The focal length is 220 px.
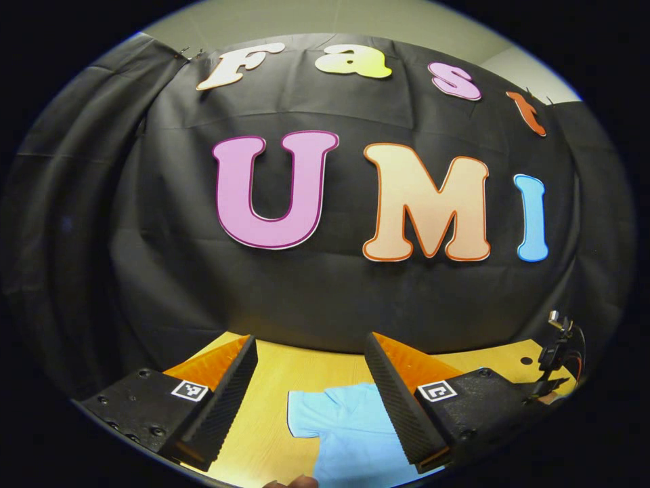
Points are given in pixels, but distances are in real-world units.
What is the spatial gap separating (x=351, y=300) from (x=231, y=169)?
17.75 inches

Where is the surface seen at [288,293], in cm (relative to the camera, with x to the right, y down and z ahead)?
(-8.5, 12.9, 48.3)

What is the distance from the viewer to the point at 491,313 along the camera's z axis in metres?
0.44

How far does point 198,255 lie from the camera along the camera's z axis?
1.589 ft

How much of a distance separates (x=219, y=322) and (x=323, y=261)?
14.83 inches

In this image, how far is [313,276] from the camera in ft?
1.54

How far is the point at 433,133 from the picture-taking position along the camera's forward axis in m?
0.44

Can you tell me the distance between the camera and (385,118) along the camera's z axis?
1.461 ft

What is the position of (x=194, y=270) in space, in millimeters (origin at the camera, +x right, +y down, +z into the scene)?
(-345, 80, 496)

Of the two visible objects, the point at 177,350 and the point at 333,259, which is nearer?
the point at 333,259

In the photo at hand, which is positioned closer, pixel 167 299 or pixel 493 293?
pixel 493 293

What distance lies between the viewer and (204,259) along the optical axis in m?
0.48

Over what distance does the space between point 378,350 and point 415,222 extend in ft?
1.24

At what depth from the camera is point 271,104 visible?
0.46 meters

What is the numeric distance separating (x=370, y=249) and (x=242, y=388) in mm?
393

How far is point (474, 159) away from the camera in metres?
0.42

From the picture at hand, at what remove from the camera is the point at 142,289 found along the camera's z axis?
486mm

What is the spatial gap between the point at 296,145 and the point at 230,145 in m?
0.18

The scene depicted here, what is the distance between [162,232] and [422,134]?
756 millimetres

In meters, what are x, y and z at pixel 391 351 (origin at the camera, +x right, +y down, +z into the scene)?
(0.042, 0.076, 0.116)
